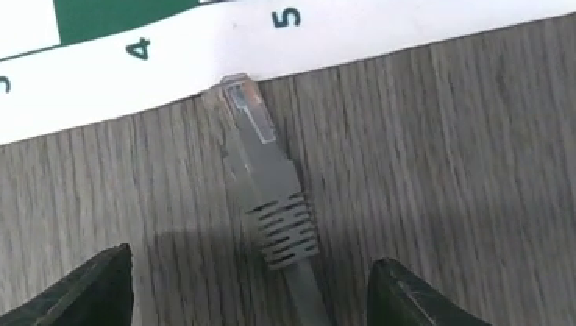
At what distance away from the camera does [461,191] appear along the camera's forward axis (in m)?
0.16

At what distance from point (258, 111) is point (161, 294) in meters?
0.05

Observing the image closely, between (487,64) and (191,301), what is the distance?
0.290 ft

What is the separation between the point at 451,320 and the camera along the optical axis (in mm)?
101

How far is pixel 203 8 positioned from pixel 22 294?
8.2cm

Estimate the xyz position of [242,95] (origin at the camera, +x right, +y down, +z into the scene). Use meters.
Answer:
(-0.011, -0.016, 0.160)

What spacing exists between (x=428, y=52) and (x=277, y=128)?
1.55 inches

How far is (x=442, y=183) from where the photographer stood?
0.16 metres

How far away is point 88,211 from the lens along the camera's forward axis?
0.531ft

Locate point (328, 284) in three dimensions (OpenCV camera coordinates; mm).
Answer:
(9, 28, 156)

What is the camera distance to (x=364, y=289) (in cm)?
15.6

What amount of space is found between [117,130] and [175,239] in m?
0.03

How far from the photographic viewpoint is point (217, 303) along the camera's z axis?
15.8cm

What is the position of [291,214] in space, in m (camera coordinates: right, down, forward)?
(0.001, 0.012, 0.155)

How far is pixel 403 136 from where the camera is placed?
6.23 inches

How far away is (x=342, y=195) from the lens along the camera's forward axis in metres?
0.16

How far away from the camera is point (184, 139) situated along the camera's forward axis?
0.531 feet

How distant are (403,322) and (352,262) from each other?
0.05m
